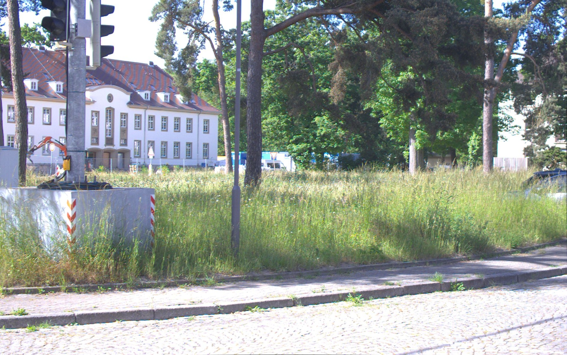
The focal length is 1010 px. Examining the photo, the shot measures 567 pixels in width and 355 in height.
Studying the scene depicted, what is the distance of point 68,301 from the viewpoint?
1077cm

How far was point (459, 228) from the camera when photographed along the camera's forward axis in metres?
16.4

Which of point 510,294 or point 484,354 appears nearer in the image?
point 484,354

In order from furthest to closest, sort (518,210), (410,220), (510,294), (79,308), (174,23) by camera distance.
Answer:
(174,23)
(518,210)
(410,220)
(510,294)
(79,308)

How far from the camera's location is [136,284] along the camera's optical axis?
38.1ft

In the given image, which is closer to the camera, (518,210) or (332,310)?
(332,310)

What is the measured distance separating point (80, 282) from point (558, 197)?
11203 millimetres

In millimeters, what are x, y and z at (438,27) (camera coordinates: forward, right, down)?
(23701, 3677, -3394)

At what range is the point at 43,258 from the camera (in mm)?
11408

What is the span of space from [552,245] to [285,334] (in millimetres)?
9853

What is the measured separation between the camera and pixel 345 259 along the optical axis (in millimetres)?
13780

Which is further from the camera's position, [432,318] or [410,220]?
[410,220]

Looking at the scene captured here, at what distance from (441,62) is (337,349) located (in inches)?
754

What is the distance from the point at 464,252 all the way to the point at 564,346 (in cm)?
714

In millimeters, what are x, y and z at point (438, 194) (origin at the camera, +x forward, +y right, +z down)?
(16839, 2609, 345)

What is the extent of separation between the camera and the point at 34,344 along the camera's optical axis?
8508 mm

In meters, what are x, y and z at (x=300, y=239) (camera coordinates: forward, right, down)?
(13.89, 0.26, 0.89)

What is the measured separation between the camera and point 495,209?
16828 mm

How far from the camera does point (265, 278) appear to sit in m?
12.6

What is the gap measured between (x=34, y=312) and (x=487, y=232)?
8.52 m

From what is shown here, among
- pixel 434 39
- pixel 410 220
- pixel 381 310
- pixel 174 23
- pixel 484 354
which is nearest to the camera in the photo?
pixel 484 354

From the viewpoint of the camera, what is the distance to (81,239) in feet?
38.2

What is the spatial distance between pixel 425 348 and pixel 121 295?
13.2 ft
